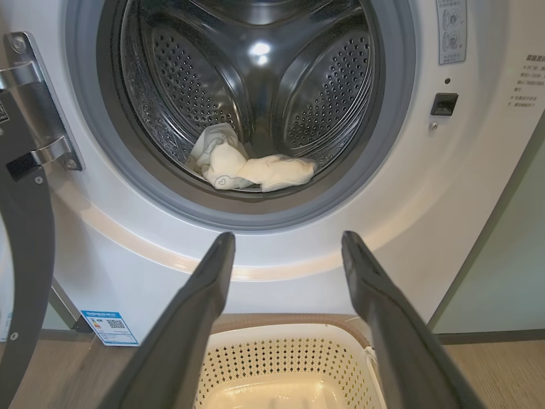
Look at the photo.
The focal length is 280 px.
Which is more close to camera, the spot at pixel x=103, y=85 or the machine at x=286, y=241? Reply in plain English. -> Of the spot at pixel x=103, y=85 and the machine at x=286, y=241, the lower depth value goes to the spot at pixel x=103, y=85.
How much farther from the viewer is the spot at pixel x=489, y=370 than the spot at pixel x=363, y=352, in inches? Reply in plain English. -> How much farther the spot at pixel x=489, y=370 is than the spot at pixel x=363, y=352 from the camera: 3.8 inches.
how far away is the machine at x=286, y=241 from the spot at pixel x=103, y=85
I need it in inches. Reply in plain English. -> A string stretched from the spot at pixel x=103, y=85 to the machine at x=286, y=241 would measure 10.7 inches.
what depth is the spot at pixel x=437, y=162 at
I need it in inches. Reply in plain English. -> The spot at pixel x=437, y=162 is at a depth of 11.5 inches.
